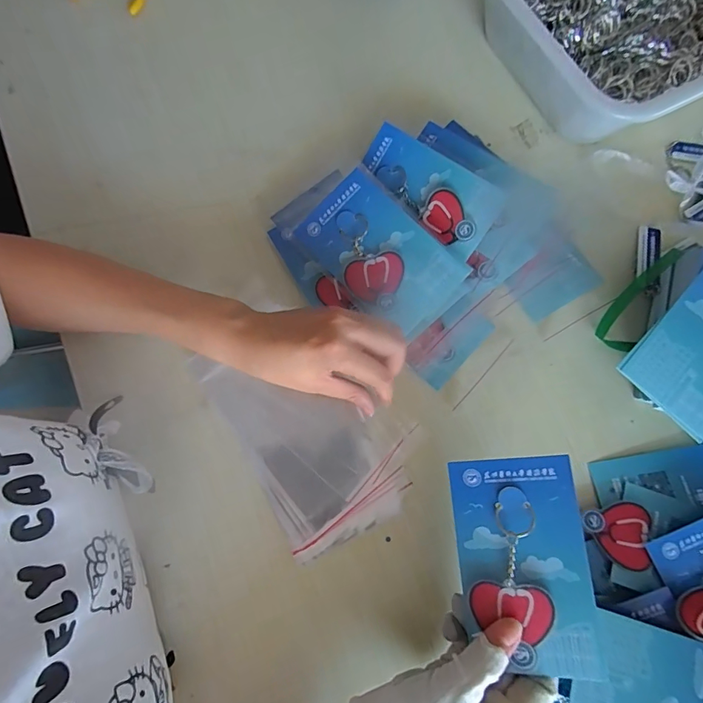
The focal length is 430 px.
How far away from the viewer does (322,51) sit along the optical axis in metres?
0.578

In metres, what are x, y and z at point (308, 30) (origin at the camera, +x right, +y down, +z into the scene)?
(-0.055, -0.402, 0.557)

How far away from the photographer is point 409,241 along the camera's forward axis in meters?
0.371

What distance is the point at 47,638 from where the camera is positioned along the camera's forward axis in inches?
7.50

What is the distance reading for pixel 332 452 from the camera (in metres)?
0.360

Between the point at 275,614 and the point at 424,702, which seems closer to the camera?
the point at 424,702

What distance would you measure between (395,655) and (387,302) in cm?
27.1

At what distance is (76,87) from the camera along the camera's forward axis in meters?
0.507

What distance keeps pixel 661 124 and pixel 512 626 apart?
19.23 inches

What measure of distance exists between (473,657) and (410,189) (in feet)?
1.194

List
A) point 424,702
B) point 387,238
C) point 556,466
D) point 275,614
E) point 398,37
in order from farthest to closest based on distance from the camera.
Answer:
point 398,37 → point 387,238 → point 275,614 → point 556,466 → point 424,702

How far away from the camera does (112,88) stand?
52.7 centimetres

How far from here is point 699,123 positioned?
0.461 m

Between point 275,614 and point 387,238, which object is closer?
point 275,614

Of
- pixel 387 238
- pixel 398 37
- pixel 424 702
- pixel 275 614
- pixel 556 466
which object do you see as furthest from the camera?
pixel 398 37

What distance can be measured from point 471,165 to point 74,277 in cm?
34.3

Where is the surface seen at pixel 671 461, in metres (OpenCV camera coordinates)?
(0.270, 0.094, 0.370)

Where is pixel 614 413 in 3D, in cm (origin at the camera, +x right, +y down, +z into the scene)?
(23.2, 5.5, 38.6)

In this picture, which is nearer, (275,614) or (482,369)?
(275,614)

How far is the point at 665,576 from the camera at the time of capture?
0.329 metres

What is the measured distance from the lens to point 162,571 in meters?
0.329

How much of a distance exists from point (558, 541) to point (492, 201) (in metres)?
0.278

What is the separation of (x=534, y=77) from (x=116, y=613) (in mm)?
548
